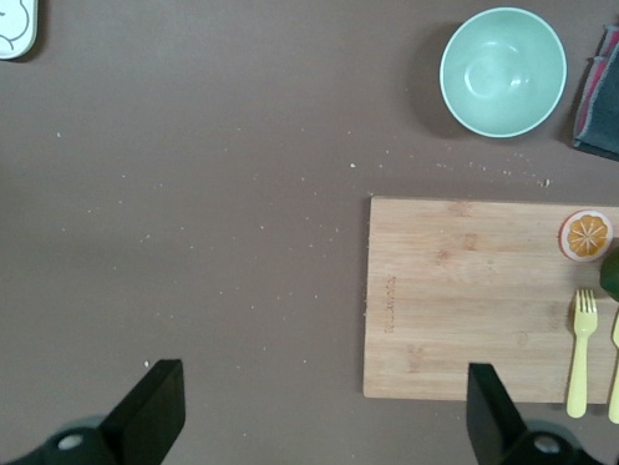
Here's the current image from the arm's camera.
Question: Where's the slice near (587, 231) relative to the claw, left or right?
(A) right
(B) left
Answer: A

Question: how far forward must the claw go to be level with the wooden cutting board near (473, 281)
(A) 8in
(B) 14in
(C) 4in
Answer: B

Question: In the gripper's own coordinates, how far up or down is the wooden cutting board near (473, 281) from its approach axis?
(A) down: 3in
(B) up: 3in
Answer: A

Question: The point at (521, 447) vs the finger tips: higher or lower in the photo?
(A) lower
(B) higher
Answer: A

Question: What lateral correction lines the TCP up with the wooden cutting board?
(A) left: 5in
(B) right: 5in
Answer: B

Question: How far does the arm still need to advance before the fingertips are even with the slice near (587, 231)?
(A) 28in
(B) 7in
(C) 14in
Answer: C

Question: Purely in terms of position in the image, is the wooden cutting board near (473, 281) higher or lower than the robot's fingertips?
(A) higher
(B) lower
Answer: A

